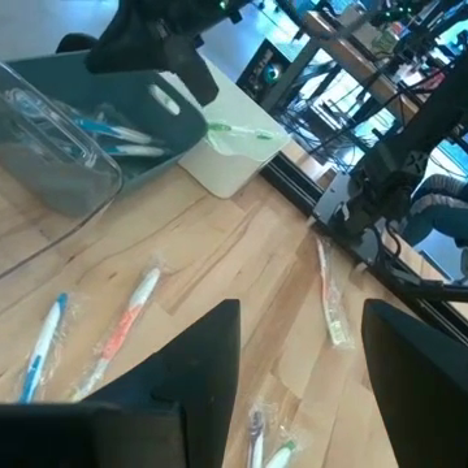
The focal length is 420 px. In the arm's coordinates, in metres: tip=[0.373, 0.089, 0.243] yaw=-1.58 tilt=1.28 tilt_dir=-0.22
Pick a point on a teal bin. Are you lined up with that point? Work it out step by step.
Teal bin: at (55, 73)
Going straight down, the gripper lands: below the image
Offset right in the image ≈ -0.155 m
Offset up in the image ≈ 0.353 m
Image right, in the arm's axes = (cos(yaw), sin(yaw)) = (cos(-1.58), sin(-1.58)) = (-0.009, -1.000)
Image up, in the arm's axes = (-sin(yaw), cos(yaw)) = (1.000, -0.009)
Move = offset right * image right + offset up * image up = -0.155 * (-0.009, -1.000) + 0.353 * (1.000, -0.009) = (0.354, 0.152) m
New position = tip + move = (0.373, 0.089) + (0.354, 0.152) = (0.727, 0.241) m
Length of the move = sqrt(0.354^2 + 0.152^2) = 0.385 m
Lined up (within 0.02 m)? 0.385 >= 0.02, so no
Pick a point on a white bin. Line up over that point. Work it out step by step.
White bin: at (225, 161)
Going straight down, the gripper lands: below the image
Offset right in the image ≈ 0.045 m
Offset up in the image ≈ 0.389 m
Image right, in the arm's axes = (cos(yaw), sin(yaw)) = (cos(-1.58), sin(-1.58)) = (-0.009, -1.000)
Image up, in the arm's axes = (-sin(yaw), cos(yaw)) = (1.000, -0.009)
Move = offset right * image right + offset up * image up = 0.045 * (-0.009, -1.000) + 0.389 * (1.000, -0.009) = (0.389, -0.049) m
New position = tip + move = (0.373, 0.089) + (0.389, -0.049) = (0.762, 0.040) m
Length of the move = sqrt(0.389^2 + (-0.049)^2) = 0.392 m
Lined up before the move (within 0.02 m)? 0.392 >= 0.02, so no
